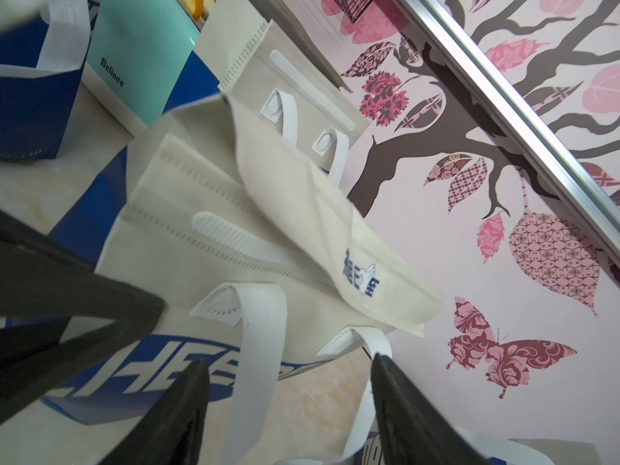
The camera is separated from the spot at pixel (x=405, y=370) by 587 mm.
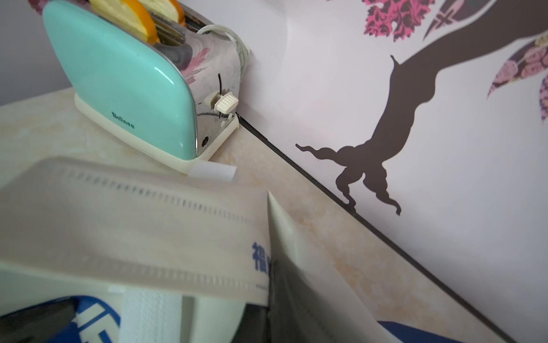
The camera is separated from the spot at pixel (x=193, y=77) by 259 mm.
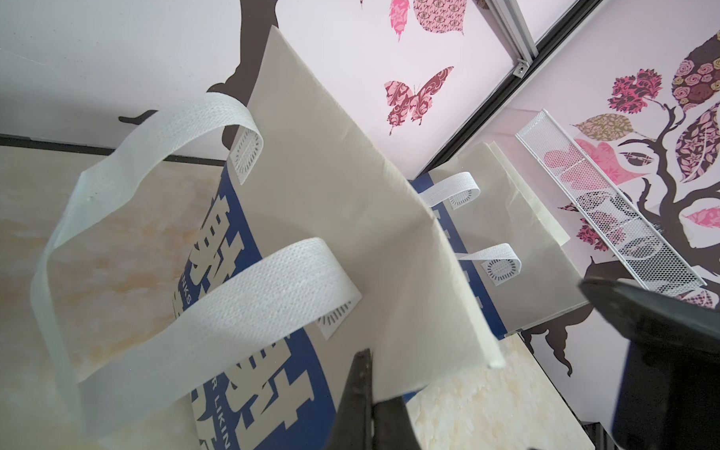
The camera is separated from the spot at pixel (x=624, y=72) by 561 mm.
